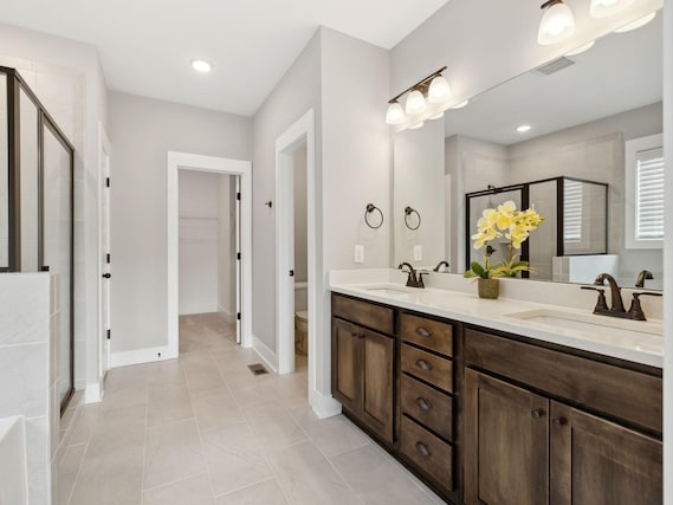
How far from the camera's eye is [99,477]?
5.20ft

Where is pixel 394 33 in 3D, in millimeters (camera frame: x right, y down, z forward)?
(407, -1565, 2322)

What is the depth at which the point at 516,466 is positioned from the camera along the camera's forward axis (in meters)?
1.16

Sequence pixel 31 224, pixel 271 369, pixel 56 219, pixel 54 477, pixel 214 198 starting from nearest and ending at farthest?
pixel 54 477
pixel 31 224
pixel 56 219
pixel 271 369
pixel 214 198

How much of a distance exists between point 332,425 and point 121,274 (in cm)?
244

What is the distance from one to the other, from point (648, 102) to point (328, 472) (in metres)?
2.16

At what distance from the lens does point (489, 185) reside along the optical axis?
6.13 feet

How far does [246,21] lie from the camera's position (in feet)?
7.19

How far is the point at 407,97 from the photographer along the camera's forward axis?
7.48ft

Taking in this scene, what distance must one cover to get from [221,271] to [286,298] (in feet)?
9.78

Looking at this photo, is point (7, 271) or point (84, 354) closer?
point (7, 271)

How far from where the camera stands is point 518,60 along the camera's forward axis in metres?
1.71

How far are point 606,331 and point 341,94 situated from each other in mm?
1996

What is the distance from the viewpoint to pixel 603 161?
4.73 ft

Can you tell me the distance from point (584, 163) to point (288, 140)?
80.3 inches

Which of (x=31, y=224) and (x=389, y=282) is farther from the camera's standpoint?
(x=389, y=282)

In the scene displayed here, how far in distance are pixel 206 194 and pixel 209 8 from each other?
380 cm

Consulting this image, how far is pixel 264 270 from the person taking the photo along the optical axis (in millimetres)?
3307

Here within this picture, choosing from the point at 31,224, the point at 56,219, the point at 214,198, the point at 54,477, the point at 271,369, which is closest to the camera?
the point at 54,477

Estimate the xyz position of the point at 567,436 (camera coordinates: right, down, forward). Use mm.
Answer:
(709, 570, 1029)

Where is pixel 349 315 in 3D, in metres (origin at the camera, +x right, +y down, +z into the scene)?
(0.08, 0.40, 2.08)

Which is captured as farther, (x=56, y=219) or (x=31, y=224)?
(x=56, y=219)

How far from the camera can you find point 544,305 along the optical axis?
62.6 inches
